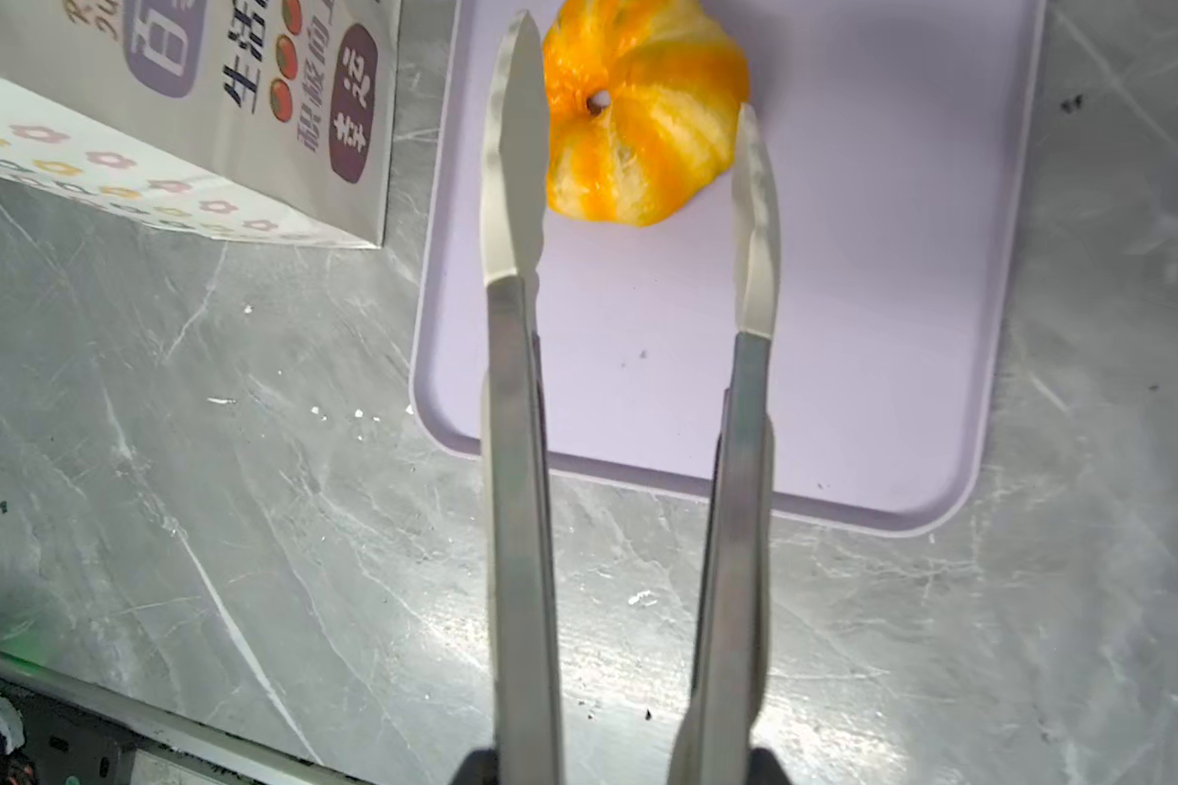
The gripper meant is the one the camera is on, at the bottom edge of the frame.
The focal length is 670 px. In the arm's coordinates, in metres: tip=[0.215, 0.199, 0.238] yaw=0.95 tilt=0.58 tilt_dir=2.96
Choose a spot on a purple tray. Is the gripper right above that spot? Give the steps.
Purple tray: at (806, 401)
Spot straight below the gripper: (608, 781)
Gap right in the image ≈ 0.031 m
Gap up in the image ≈ 0.060 m
Image right, in the arm's axes = (cos(yaw), sin(yaw)) = (cos(0.95), sin(0.95)) = (0.582, 0.813)
Image up, in the arm's axes = (-sin(yaw), cos(yaw)) = (-0.813, 0.582)
Move = gap right * image right + gap up * image up = 0.031 * (0.582, 0.813) + 0.060 * (-0.813, 0.582) = (-0.031, 0.060) m
Target = tip + move = (0.215, 0.199) + (-0.031, 0.060) = (0.184, 0.259) m
Distance to move = sqrt((-0.031)^2 + 0.060^2) = 0.068 m
Lined up (within 0.02 m)? 0.068 >= 0.02, so no
